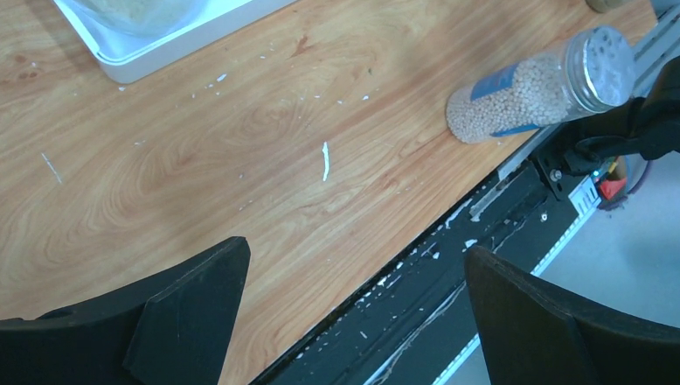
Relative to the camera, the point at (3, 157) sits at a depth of 25.2 cm.
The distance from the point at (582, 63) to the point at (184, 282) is 27.3 cm.
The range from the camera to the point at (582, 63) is 24.6 cm.
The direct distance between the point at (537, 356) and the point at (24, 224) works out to 30.5 cm.
